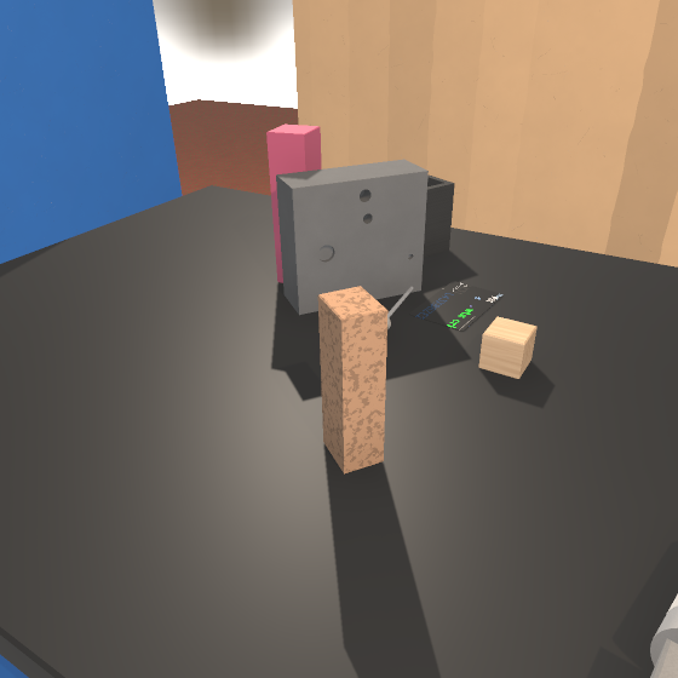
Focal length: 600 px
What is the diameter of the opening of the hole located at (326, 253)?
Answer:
0.016 m.
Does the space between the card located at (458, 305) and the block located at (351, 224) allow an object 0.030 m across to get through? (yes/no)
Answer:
No.
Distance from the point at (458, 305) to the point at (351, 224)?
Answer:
0.124 m.
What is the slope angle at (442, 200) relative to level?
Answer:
90 deg.
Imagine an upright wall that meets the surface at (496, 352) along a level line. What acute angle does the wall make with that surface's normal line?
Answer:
90 deg.
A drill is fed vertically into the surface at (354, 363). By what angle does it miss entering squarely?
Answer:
90 deg.
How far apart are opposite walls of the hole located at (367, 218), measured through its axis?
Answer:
0.009 m.
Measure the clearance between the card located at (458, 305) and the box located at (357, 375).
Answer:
0.160 m.
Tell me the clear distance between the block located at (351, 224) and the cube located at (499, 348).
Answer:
0.119 m.
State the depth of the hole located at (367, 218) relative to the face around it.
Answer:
0.011 m.
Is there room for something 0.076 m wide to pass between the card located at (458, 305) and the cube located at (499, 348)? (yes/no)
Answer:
No.
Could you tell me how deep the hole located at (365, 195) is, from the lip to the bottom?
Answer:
0.014 m.
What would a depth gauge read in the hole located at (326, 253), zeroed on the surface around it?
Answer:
0.004 m.
